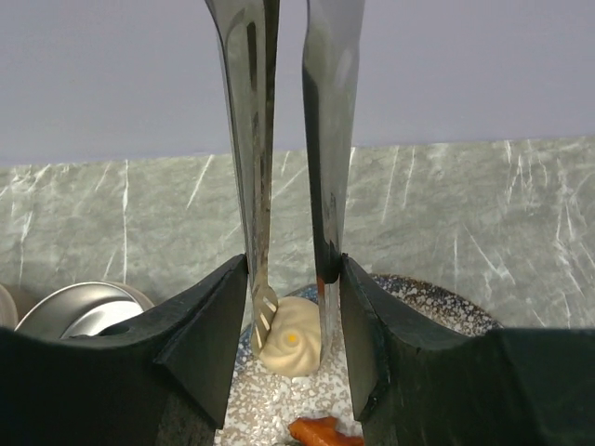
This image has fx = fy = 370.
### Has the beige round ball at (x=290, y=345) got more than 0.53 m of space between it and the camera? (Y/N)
N

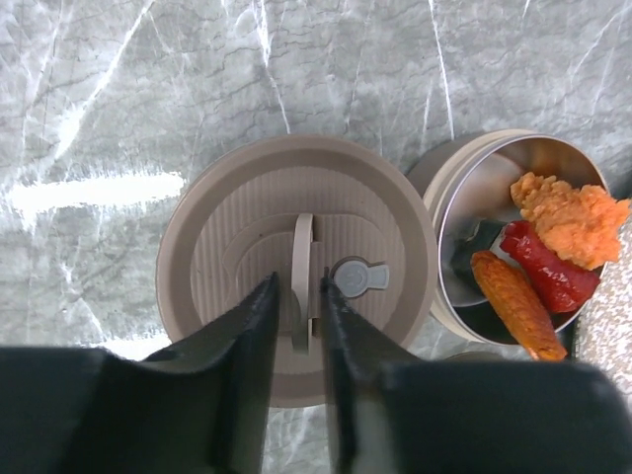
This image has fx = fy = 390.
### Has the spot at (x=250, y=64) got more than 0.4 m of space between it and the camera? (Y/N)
N

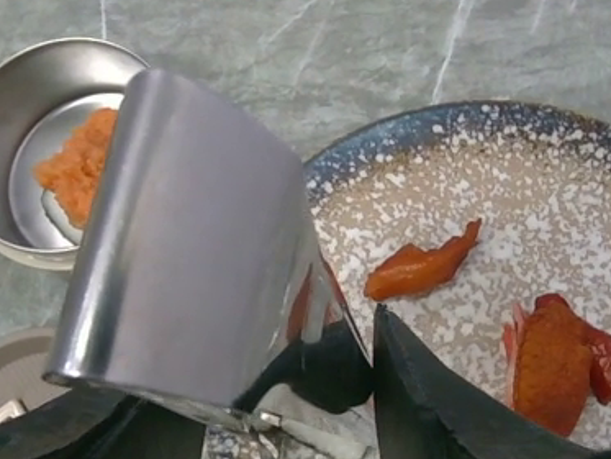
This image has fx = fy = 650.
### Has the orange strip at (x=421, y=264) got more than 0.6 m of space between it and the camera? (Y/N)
N

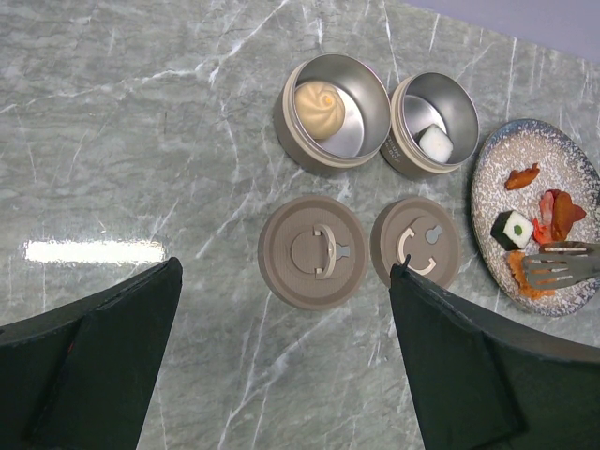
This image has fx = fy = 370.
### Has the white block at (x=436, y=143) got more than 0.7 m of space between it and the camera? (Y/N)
N

